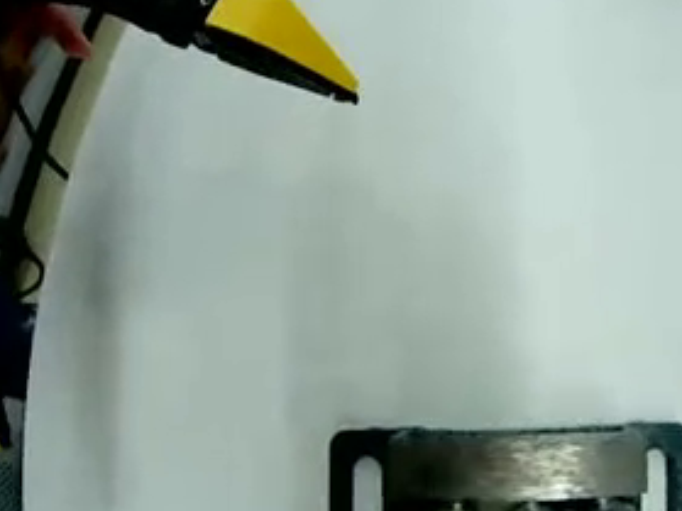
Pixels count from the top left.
the surface at (228,223) to the surface at (243,125) straight line: 0.055 m
the surface at (653,138) to the surface at (590,169) straight line: 0.038 m
the surface at (375,37) to the surface at (504,328) straight line: 0.167 m
the surface at (25,174) depth value: 1.343 m
camera proximity the surface at (375,37) vs the surface at (653,138): the surface at (653,138)
the surface at (243,125) distance from lens: 0.260 m
depth at the surface at (228,223): 0.241 m
distance from camera to the surface at (590,169): 0.203 m
